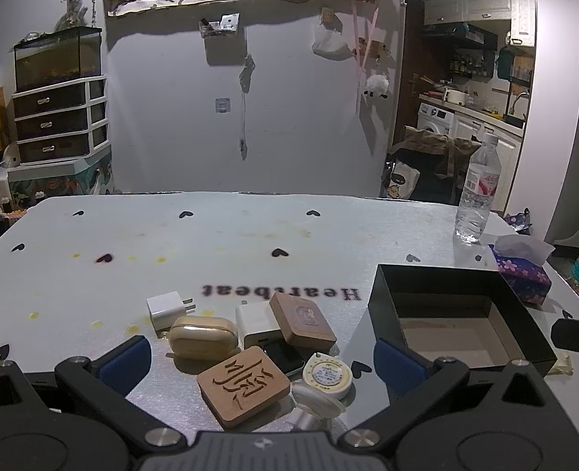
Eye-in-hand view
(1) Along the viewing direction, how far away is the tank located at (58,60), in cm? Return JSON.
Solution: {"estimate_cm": 82.8}
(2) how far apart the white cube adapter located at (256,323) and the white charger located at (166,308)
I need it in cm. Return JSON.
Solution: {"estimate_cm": 10.5}
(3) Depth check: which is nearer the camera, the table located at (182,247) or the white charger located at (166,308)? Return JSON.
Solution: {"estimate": "white charger"}
